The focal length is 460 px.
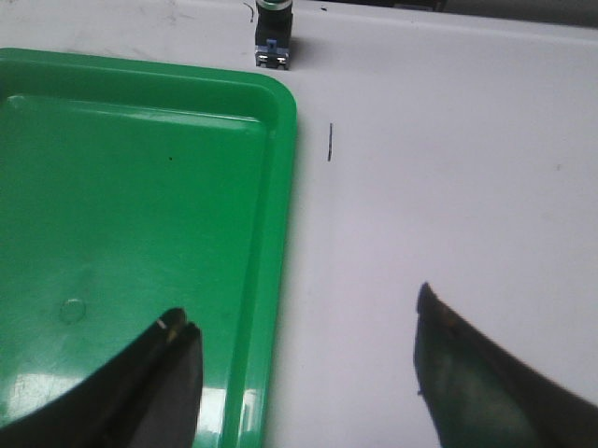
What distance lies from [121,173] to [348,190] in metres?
0.174

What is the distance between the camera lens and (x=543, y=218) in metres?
0.357

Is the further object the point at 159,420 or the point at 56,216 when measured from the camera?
the point at 56,216

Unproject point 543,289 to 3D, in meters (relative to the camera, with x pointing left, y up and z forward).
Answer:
(-0.175, -0.054, 0.329)

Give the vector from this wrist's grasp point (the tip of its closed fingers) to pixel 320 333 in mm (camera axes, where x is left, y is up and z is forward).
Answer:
(-13, -48, 189)

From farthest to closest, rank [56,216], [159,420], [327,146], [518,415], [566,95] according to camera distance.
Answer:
[566,95] → [327,146] → [56,216] → [159,420] → [518,415]

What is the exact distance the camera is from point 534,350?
1.015 ft

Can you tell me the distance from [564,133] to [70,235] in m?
0.403

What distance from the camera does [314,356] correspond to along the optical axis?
299 mm

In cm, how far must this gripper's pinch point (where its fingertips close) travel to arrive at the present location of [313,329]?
19.5

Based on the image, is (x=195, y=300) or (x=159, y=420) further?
(x=195, y=300)

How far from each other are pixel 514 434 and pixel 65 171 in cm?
35.3

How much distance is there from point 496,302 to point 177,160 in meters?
0.257

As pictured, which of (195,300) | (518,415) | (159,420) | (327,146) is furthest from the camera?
(327,146)

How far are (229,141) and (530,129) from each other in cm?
25.6

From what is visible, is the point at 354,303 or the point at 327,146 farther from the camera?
the point at 327,146

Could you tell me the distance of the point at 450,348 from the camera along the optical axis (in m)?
0.090

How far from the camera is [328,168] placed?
36.6 cm

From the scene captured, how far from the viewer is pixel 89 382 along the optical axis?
80 mm

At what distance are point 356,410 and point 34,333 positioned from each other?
20.9 cm

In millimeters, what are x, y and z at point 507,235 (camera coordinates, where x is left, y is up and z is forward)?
(-159, -17, 348)

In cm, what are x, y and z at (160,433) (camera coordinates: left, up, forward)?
(2.6, -4.2, 8.9)

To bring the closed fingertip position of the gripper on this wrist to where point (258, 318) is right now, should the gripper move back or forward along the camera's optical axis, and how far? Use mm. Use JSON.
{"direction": "forward", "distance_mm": 166}

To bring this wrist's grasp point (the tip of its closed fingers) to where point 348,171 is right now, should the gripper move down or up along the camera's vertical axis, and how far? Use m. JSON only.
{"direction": "up", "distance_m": 0.065}

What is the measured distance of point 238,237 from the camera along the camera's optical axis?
33.2 cm

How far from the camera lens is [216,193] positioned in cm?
34.7

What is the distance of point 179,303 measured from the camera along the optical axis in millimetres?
308
